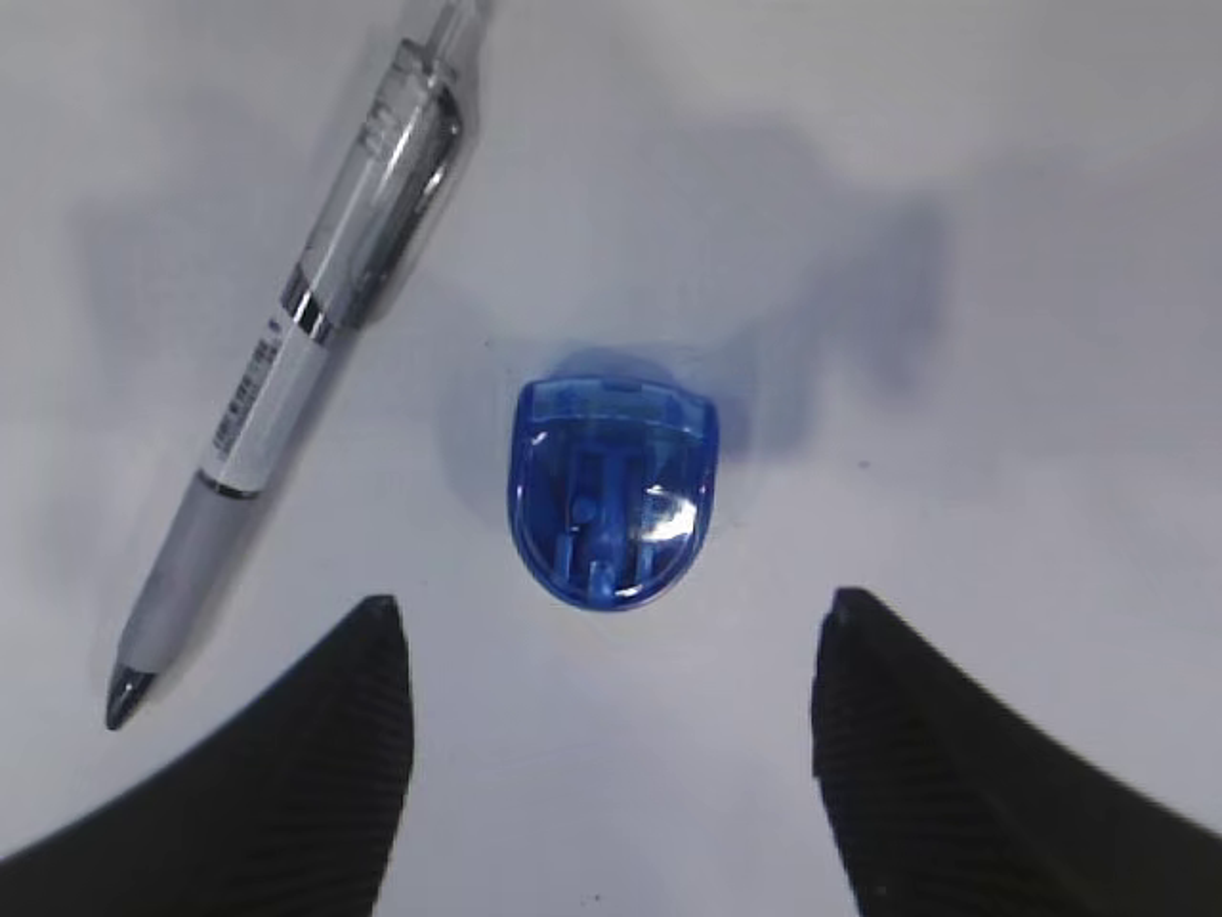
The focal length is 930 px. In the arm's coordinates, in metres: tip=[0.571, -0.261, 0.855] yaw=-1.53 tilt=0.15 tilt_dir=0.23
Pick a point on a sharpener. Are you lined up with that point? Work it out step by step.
Sharpener: at (611, 490)
Spot straight below the gripper: (607, 496)
Gap right in the picture ≈ 0.001 m
Gap up in the picture ≈ 0.001 m
Picture right, in the arm's axes = (cos(yaw), sin(yaw)) = (cos(-1.53), sin(-1.53)) = (0.041, -0.999)
Picture up, in the arm's axes = (-sin(yaw), cos(yaw)) = (0.999, 0.041)
Move = gap right × picture right + gap up × picture up = 0.001 × (0.041, -0.999) + 0.001 × (0.999, 0.041) = (0.001, -0.001) m
Target = tip + move = (0.571, -0.261) + (0.001, -0.001) = (0.572, -0.262) m
Length of the move = √(0.001² + (-0.001)²) = 0.001 m
Lined up (within 0.02 m)? 0.001 < 0.02, so yes
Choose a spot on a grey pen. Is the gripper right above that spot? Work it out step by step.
Grey pen: at (308, 365)
Spot straight below the gripper: (607, 496)
Gap right in the picture ≈ -0.053 m
Gap up in the picture ≈ 0.021 m
Picture right, in the arm's axes = (cos(yaw), sin(yaw)) = (cos(-1.53), sin(-1.53)) = (0.041, -0.999)
Picture up, in the arm's axes = (-sin(yaw), cos(yaw)) = (0.999, 0.041)
Move = gap right × picture right + gap up × picture up = -0.053 × (0.041, -0.999) + 0.021 × (0.999, 0.041) = (0.019, 0.054) m
Target = tip + move = (0.571, -0.261) + (0.019, 0.054) = (0.590, -0.207) m
Length of the move = √(0.019² + 0.054²) = 0.057 m
Lined up (within 0.02 m)? 0.057 ≥ 0.02, so no
